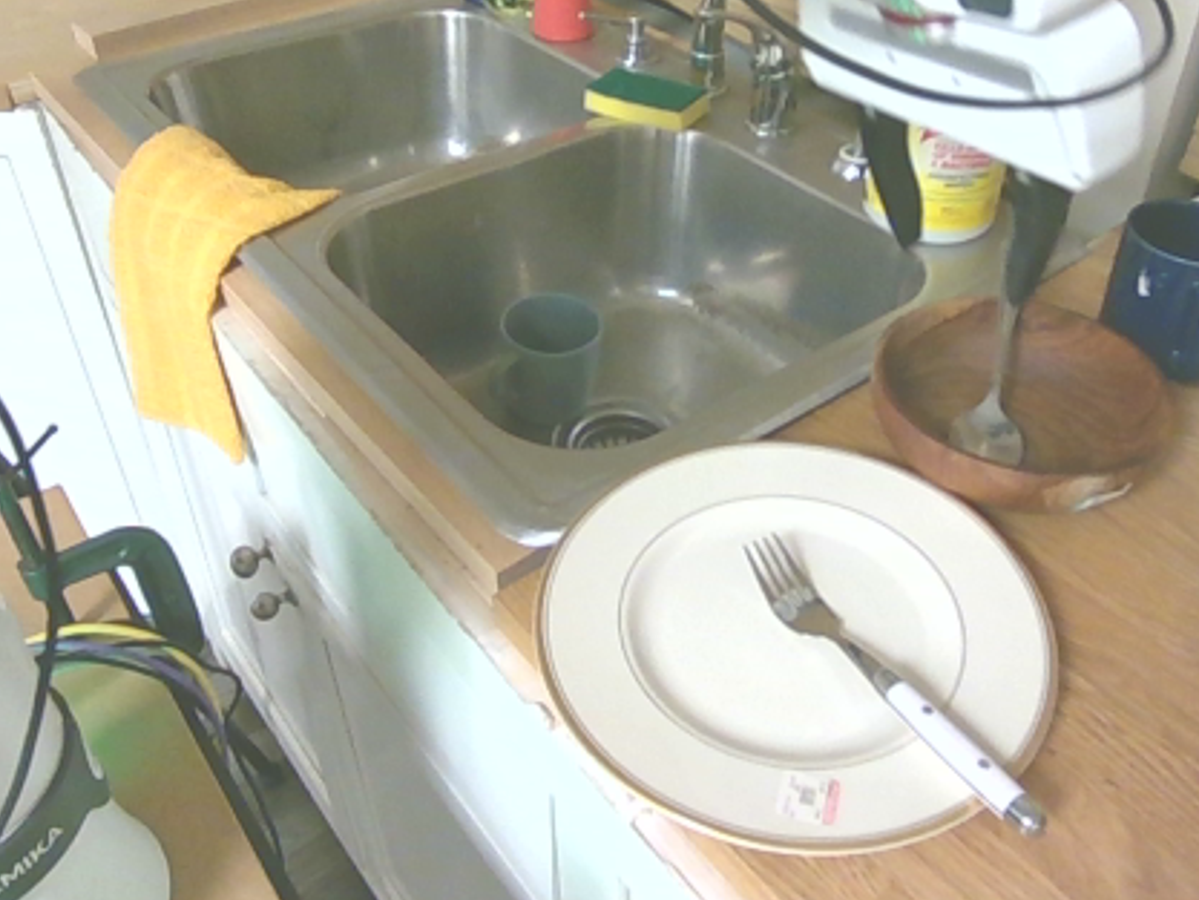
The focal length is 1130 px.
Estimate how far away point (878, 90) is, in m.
0.59
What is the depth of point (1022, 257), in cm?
57.0
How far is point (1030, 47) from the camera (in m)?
0.47
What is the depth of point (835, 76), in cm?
61.8
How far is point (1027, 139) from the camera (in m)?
0.51
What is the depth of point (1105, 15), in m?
0.47
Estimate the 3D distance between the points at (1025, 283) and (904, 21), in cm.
15.0
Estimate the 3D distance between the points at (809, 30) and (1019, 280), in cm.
17.6
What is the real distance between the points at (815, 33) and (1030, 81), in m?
0.15
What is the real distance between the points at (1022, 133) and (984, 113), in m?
0.02
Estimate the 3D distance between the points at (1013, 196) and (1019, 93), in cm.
6.4
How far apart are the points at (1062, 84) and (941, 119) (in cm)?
9.0
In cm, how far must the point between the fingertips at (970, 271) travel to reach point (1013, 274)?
5.1
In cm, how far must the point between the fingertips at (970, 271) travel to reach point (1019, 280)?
5.3
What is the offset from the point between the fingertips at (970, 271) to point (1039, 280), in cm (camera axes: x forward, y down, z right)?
-4.9, 0.7, 2.1
